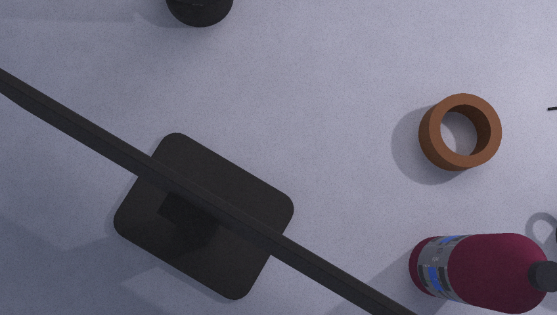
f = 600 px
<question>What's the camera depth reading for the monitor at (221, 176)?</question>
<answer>86.8 cm, roughly.</answer>
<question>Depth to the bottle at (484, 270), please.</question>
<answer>The bottle at (484, 270) sits about 64.3 cm away.</answer>
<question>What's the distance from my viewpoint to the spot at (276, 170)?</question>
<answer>The camera is 88.7 cm from the spot at (276, 170).</answer>
